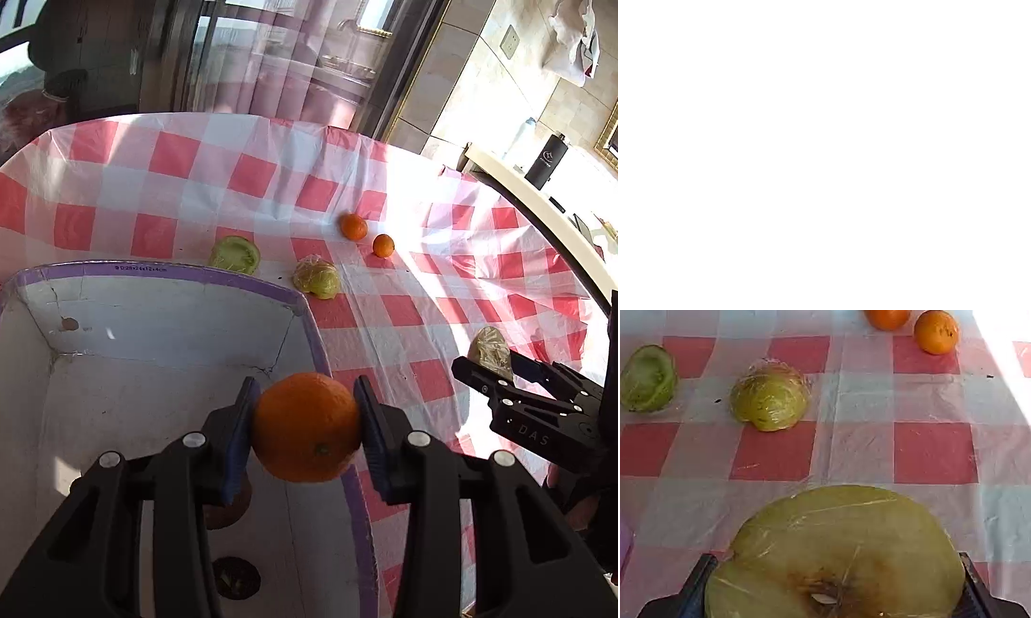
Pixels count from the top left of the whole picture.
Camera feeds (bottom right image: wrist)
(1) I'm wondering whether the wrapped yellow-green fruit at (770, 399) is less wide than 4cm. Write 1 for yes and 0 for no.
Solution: 0
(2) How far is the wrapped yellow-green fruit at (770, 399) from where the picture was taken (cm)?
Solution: around 30.2cm
